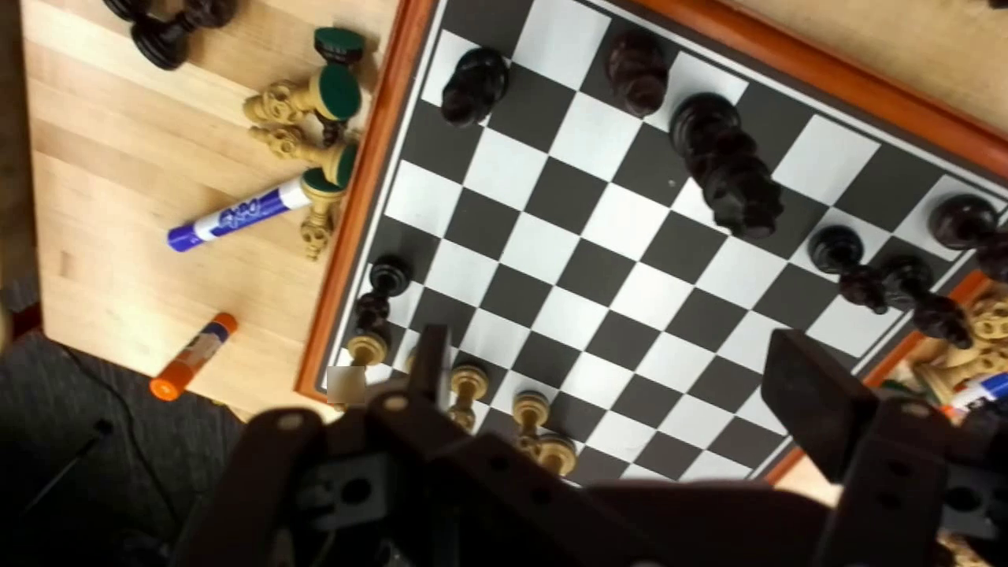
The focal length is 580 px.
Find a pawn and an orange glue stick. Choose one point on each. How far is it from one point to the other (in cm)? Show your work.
Pawn: at (530, 410), depth ~ 41.9 cm
Orange glue stick: at (193, 356), depth ~ 40.9 cm
Difference in the image plane ~ 24.3 cm
Depth difference = 41.9 - 40.9 = 1.0 cm
Straight-line distance = sqrt(difference in the image plane**2 + depth difference**2) = sqrt(24.3**2 + 1.0**2) = 24.3 cm
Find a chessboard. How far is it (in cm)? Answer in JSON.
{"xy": [622, 216], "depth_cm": 34.9}
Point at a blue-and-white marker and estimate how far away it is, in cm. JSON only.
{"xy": [240, 216], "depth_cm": 38.6}
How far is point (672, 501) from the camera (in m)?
0.091
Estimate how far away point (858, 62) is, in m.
0.298
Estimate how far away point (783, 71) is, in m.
0.299
